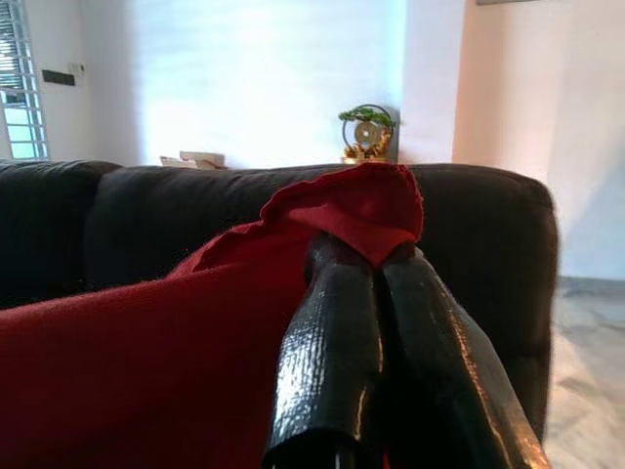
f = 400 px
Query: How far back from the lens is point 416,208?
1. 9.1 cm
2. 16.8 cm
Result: 1
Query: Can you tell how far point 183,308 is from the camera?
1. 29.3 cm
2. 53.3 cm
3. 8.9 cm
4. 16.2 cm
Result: 3
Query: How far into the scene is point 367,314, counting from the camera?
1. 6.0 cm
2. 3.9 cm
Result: 1
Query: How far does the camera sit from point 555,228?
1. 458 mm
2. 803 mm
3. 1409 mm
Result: 1
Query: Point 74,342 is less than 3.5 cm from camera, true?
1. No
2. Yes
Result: 1
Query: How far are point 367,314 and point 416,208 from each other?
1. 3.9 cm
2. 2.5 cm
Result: 1
